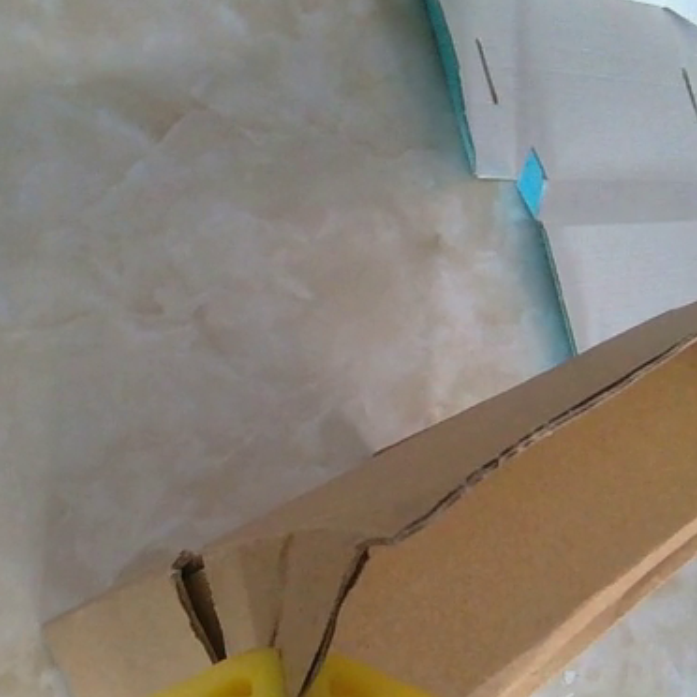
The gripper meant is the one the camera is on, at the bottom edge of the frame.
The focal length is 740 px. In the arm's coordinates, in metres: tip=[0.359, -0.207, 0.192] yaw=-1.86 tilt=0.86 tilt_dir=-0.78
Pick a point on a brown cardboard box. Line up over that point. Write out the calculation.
Brown cardboard box: pixel (465, 561)
Going straight down, the gripper lands at: (32, 653)
Error right in the image ≈ 0.040 m
Error up in the image ≈ 0.019 m
Image right, in the arm's axes = (cos(yaw), sin(yaw)) = (cos(-1.86), sin(-1.86)) = (-0.285, -0.958)
Image up, in the arm's axes = (-sin(yaw), cos(yaw)) = (0.958, -0.285)
Move = error right × image right + error up × image up = 0.040 × (-0.285, -0.958) + 0.019 × (0.958, -0.285) = (0.007, -0.044) m
Goal = tip + move = (0.359, -0.207) + (0.007, -0.044) = (0.366, -0.251) m
Length of the move = √(0.007² + (-0.044)²) = 0.045 m
Already lined up (within 0.02 m)? 0.045 ≥ 0.02, so no
